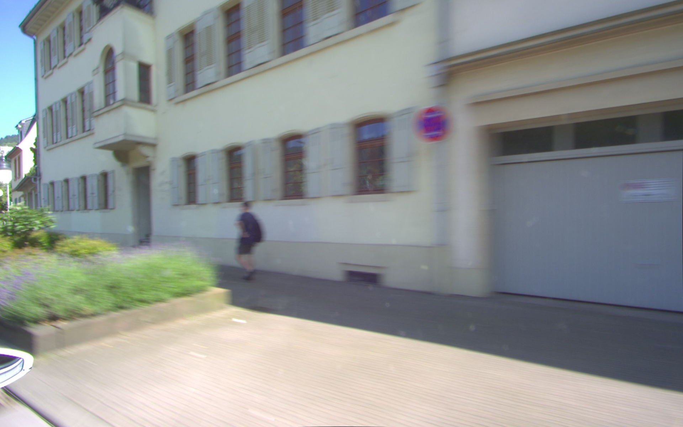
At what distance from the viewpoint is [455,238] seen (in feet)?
19.6

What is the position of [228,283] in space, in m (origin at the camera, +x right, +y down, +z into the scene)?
(-2.44, 1.30, 7.53)

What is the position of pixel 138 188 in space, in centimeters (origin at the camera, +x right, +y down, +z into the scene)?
(-772, -116, 1328)

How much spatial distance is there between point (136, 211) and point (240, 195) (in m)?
6.16

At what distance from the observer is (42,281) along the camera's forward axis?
13.5 ft

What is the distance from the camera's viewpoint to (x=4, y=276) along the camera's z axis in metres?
4.42

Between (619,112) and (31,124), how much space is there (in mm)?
41505

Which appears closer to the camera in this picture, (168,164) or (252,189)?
(252,189)

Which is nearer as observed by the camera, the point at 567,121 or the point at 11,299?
the point at 11,299

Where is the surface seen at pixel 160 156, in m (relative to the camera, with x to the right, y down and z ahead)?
(-6.13, -2.07, 11.82)

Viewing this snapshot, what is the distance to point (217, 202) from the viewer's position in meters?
9.94

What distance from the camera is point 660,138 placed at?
474cm

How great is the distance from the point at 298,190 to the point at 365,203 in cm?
206

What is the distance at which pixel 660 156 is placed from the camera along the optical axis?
15.7 feet

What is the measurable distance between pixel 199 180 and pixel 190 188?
1022mm

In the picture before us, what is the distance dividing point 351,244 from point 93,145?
14.0m

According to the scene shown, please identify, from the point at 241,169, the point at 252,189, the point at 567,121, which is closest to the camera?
the point at 567,121

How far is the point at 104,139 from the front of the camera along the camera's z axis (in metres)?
12.1

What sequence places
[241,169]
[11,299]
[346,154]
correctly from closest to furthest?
[11,299] → [346,154] → [241,169]

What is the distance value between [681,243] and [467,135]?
3.17 metres

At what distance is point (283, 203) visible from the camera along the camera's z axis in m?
8.40

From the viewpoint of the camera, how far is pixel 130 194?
13232mm

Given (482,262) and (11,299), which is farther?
(482,262)
